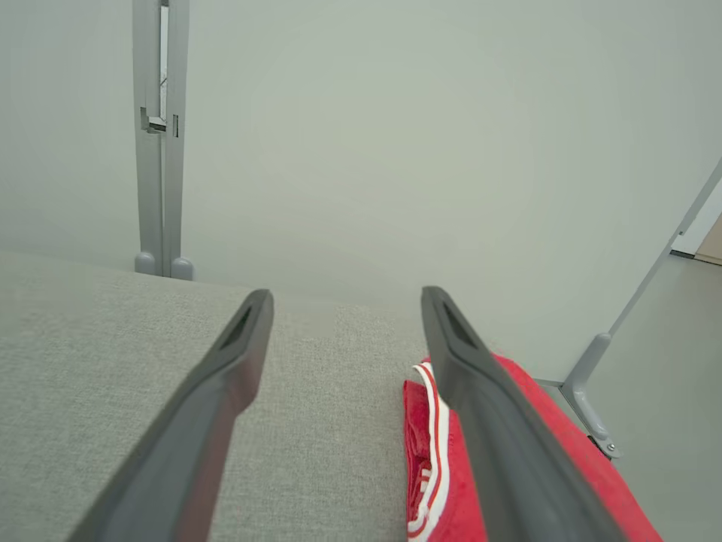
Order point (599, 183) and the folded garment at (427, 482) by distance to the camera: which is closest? the folded garment at (427, 482)
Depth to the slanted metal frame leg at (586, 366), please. 89.6 cm
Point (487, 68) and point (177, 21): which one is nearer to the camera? point (177, 21)
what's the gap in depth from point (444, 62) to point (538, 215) 13.9 cm
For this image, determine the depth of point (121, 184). 61.8 cm
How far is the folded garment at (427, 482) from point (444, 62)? 58.5 cm
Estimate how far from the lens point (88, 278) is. 36.7 cm
